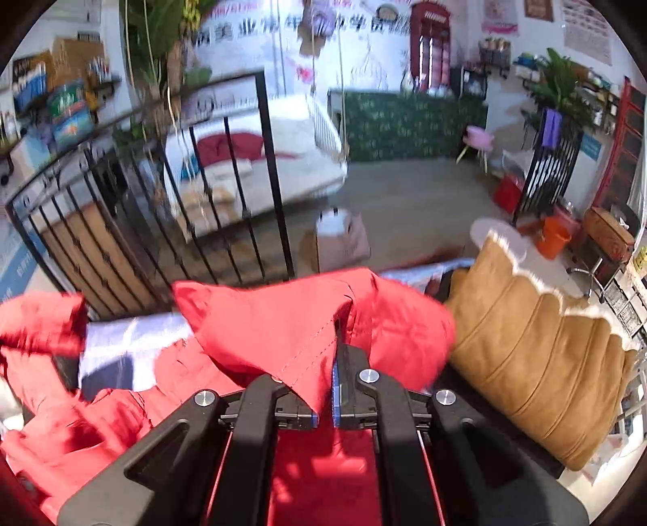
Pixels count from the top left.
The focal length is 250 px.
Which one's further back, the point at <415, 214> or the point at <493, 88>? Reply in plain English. The point at <493, 88> is the more distant one.
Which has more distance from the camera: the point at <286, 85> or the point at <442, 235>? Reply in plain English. Farther: the point at <286, 85>
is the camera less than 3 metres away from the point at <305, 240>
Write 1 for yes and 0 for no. 1
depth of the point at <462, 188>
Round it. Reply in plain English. Approximately 2.0 metres.
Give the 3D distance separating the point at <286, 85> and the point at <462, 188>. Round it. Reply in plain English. I get 2.0 metres.
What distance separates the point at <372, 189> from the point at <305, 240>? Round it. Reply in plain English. Best guess: 0.8 metres.
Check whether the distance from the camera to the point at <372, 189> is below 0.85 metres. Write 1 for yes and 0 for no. 0
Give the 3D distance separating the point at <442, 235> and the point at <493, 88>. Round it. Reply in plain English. Estimated: 2.5 metres.
